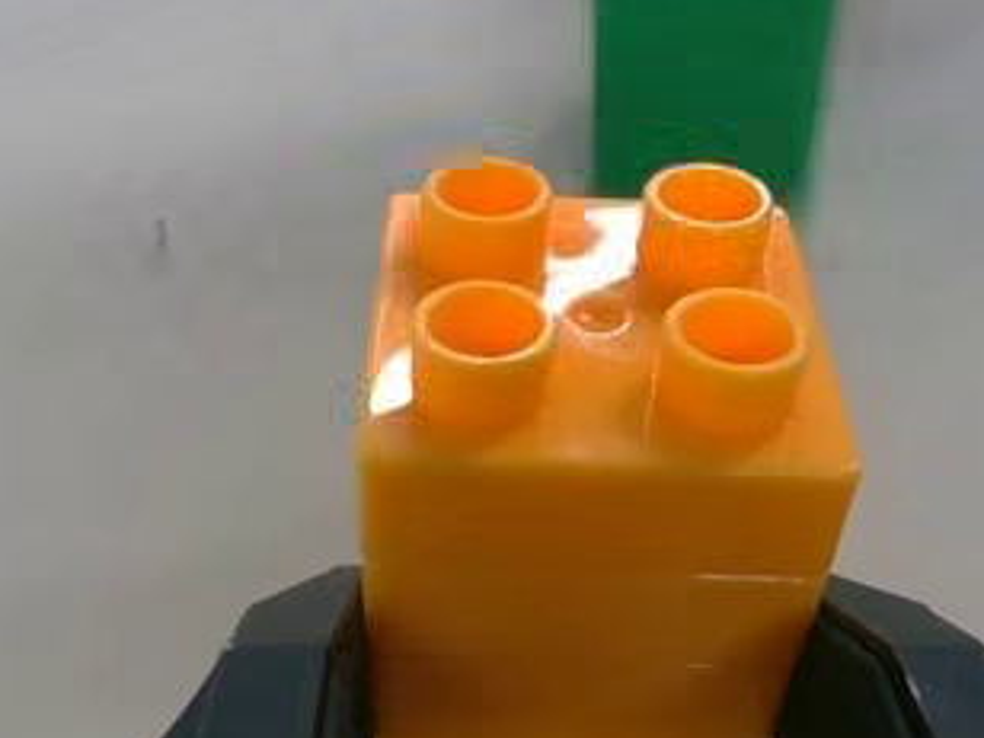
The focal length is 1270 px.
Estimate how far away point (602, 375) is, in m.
0.088
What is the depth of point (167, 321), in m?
0.179
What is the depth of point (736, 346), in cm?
8.6
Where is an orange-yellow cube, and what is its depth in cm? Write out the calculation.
Position in the image: (615, 455)
Edges: (361, 474), (853, 488)
Size in the image = √((853 - 361)² + (488 - 474)²) = 492 px
Real size ≈ 3.2 cm
Depth = focal length · real size / size in the image = 1270 · 3.2 / 492 = 8.3 cm
